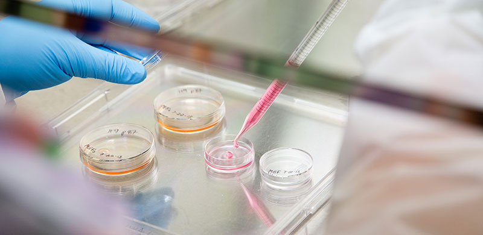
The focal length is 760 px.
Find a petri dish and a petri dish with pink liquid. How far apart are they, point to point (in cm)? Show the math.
Petri dish: at (117, 149), depth ≈ 58.8 cm
Petri dish with pink liquid: at (229, 153), depth ≈ 57.5 cm
Offset across the image ≈ 8.6 cm
Depth offset = 58.8 − 57.5 = 1.3 cm
Distance = √(offset across the image² + depth offset²) = √(8.6² + 1.3²) = 8.7 cm
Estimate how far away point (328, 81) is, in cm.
33.4
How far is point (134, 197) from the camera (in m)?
0.543
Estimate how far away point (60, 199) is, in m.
0.352
